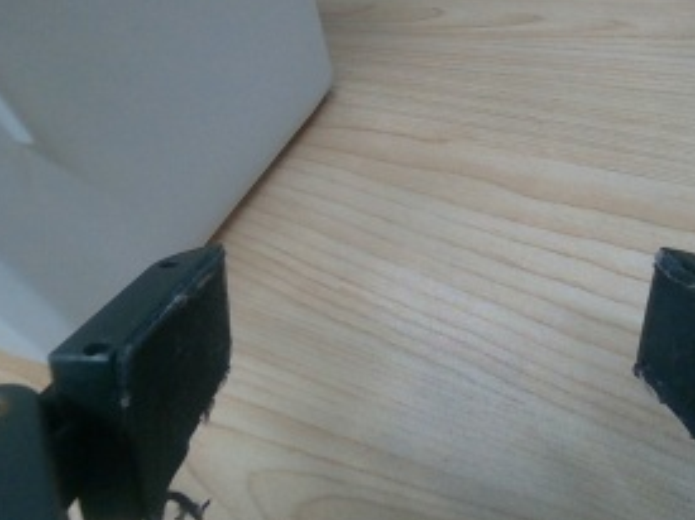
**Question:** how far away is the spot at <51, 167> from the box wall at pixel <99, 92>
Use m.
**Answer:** 0.023

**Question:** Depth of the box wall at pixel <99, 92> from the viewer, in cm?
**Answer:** 13.9

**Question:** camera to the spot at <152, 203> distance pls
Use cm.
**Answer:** 16.1

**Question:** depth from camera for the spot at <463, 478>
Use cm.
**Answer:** 12.0

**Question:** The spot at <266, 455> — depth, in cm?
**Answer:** 13.5

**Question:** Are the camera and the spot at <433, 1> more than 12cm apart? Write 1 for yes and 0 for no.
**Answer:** 1

